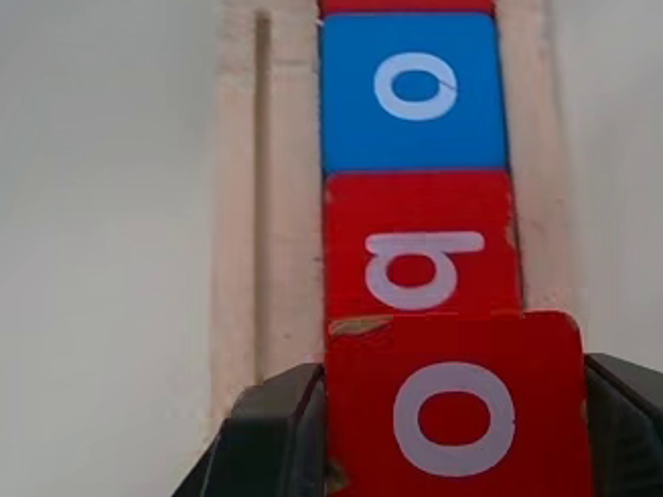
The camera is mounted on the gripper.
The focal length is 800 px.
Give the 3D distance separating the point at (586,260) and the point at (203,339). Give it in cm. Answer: 6.5 centimeters.
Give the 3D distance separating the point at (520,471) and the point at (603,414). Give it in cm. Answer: 1.2 centimeters.
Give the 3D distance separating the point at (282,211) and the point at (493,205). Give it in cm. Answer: 3.5 centimeters.
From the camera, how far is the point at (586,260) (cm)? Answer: 13.1 centimeters.
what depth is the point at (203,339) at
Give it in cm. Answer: 13.4 centimeters.
